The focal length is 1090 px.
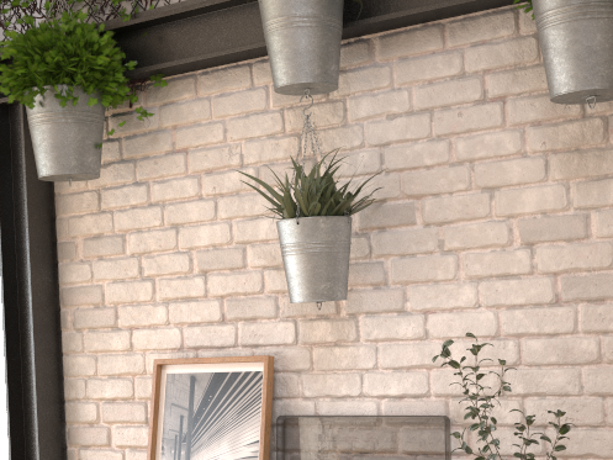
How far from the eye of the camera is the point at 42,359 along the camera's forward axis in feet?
11.1

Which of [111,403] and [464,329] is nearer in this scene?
[464,329]

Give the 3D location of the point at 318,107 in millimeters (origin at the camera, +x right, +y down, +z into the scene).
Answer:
(34, -322, 2908)

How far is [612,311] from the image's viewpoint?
7.95 feet

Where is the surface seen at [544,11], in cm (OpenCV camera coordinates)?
(50, -46, 226)

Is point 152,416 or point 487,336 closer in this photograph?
point 487,336

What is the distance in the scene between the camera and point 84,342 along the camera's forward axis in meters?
3.39

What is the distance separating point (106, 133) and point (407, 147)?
0.92m

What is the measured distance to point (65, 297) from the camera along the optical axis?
3.44 metres

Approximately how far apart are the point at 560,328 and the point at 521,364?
5.3 inches

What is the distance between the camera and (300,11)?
2.63m

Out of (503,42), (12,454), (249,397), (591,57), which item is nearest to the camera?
(591,57)

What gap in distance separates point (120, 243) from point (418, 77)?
43.3 inches

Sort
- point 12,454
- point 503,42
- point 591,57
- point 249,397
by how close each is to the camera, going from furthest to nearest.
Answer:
point 12,454, point 249,397, point 503,42, point 591,57

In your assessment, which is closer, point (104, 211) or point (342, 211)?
point (342, 211)

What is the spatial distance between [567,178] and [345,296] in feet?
1.98

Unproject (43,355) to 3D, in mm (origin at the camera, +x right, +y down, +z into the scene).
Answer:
(-800, 386, 3404)

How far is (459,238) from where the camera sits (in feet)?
8.71

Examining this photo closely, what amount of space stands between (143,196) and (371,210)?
0.79 meters

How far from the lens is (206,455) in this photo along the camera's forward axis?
3.00 meters

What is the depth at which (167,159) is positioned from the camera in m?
3.21

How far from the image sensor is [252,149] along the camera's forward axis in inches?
119

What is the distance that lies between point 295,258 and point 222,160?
57cm
